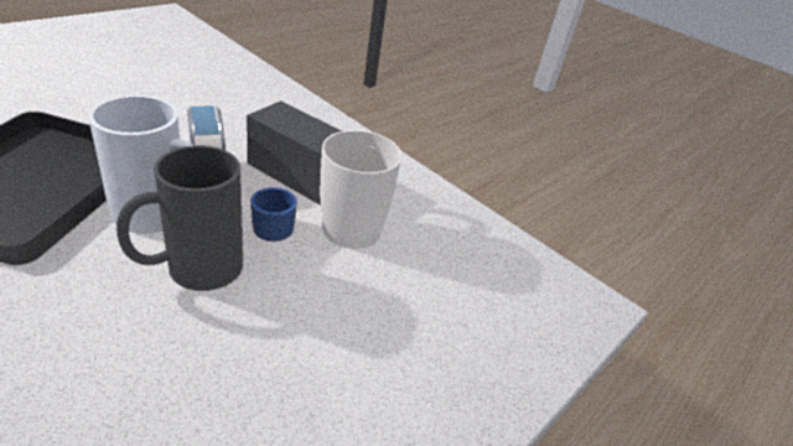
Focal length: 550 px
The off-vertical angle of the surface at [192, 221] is 0°.
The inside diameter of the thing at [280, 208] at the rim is 4.0 cm.
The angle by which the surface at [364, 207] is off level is 87°.
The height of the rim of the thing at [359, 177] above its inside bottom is 9.7 cm.
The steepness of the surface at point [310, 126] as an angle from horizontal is 0°.
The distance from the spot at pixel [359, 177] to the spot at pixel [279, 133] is 14.7 cm.
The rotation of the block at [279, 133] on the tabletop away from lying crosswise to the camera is 34°.
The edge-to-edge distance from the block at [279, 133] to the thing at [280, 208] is 4.2 cm.
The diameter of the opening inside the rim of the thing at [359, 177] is 7.6 cm.
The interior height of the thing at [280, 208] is 3.0 cm.
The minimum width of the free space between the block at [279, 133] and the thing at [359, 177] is 0.9 cm.
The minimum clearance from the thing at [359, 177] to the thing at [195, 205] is 8.4 cm.
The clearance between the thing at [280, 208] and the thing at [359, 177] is 2.4 cm.
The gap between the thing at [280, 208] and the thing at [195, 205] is 2.6 cm.
